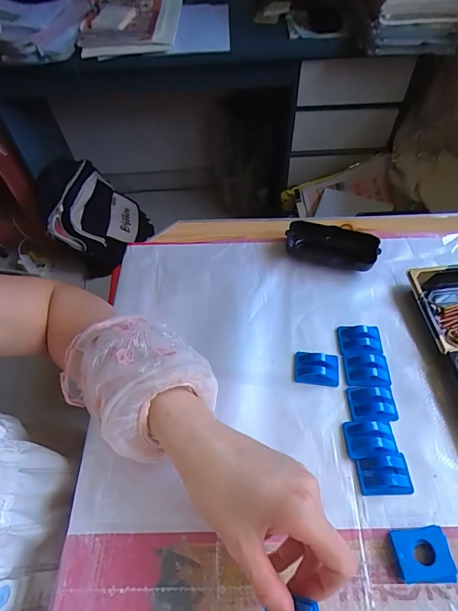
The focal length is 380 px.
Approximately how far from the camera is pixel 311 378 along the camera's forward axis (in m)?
0.38

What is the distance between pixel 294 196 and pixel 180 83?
48.2 cm

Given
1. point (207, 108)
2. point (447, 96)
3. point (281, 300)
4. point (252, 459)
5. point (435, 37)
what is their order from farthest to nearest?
point (207, 108) > point (447, 96) > point (435, 37) > point (281, 300) > point (252, 459)

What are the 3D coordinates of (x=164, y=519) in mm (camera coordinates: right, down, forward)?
(-55, 181, 322)

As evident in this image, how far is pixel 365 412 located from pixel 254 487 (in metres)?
0.16

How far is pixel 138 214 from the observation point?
5.130ft

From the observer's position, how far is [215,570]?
0.30 metres

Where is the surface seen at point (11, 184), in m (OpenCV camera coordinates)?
(-0.775, -0.429, 1.358)

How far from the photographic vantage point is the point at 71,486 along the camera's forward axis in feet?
1.27

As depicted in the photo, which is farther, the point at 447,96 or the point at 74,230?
the point at 74,230

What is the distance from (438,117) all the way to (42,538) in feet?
4.15

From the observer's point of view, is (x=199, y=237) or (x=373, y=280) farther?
(x=199, y=237)

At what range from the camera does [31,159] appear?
49.37 inches

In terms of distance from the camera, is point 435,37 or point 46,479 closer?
point 46,479

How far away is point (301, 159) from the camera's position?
120.4cm

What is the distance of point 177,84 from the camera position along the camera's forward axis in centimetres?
108.2

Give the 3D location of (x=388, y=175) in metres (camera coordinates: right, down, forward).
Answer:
(0.477, -0.387, 1.137)

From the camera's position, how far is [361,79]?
1029 mm

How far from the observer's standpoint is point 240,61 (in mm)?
939

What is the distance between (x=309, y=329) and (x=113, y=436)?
0.778 ft

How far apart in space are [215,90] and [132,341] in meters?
1.01

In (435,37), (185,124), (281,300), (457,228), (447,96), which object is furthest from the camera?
(185,124)

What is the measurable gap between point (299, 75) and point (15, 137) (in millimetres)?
880
